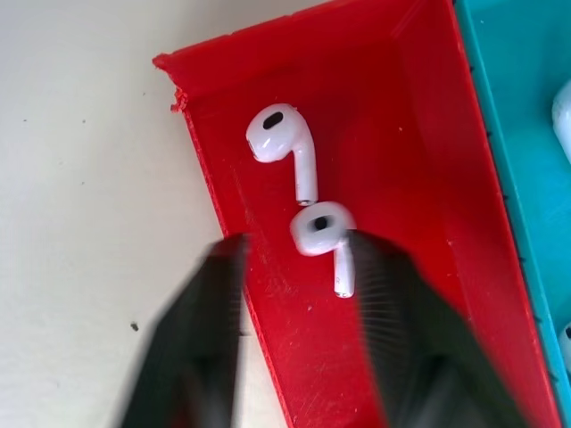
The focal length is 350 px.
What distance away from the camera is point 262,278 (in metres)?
0.14

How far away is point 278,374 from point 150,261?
0.07 metres

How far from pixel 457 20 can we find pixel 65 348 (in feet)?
0.60

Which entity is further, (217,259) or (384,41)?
(384,41)

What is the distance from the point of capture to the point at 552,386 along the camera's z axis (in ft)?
0.34

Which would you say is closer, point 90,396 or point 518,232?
point 518,232

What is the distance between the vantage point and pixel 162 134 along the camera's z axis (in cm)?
13.5

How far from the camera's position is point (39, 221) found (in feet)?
0.46

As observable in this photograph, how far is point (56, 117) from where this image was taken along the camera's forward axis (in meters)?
0.14

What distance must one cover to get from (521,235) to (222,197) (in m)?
0.10

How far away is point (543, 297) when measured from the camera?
0.10 metres

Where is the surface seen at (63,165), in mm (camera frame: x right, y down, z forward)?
(-86, -19, 138)

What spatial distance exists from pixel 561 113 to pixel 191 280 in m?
0.14

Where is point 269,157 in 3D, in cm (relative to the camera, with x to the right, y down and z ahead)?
(-0.3, -1.9, 12.0)

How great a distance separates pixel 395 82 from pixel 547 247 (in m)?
0.09

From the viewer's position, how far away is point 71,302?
142 millimetres

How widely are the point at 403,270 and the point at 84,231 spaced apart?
125 mm

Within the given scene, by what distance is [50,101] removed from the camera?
13.6cm

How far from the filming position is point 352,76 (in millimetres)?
132

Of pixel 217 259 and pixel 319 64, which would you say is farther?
pixel 319 64

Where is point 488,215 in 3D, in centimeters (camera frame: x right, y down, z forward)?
(6.5, 0.1, 10.8)
